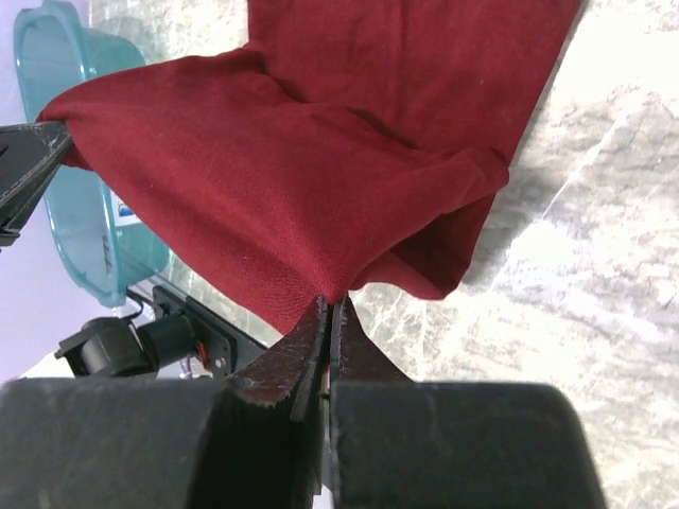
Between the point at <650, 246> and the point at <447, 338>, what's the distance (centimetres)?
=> 14.4
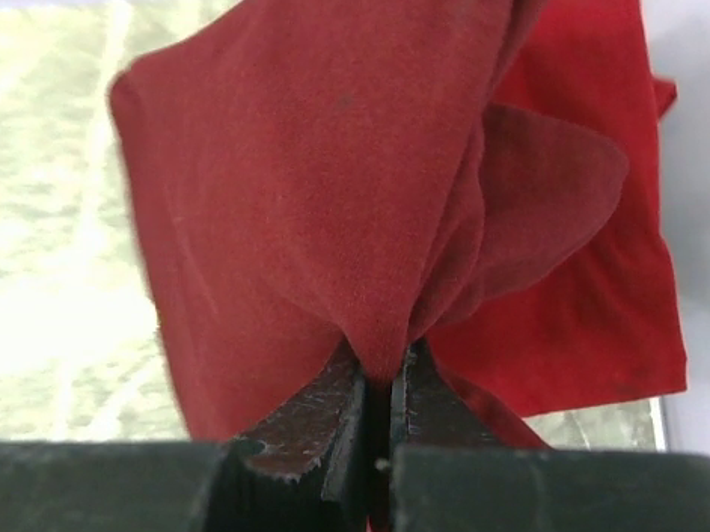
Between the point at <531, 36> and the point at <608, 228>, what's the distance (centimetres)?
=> 10.4
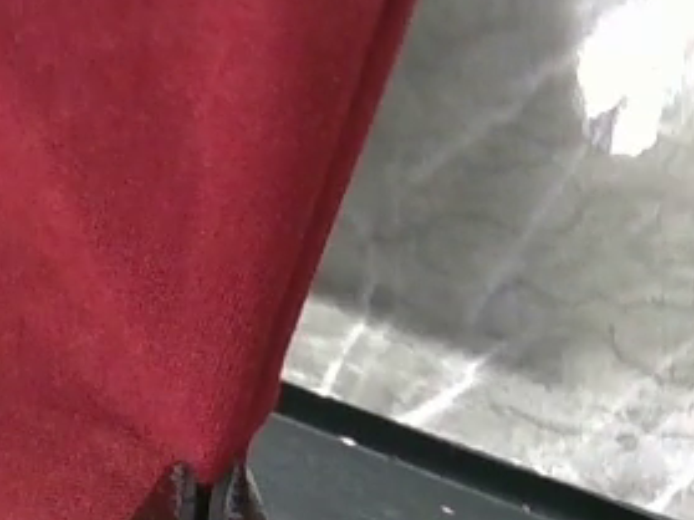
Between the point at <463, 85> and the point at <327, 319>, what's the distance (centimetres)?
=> 6.0
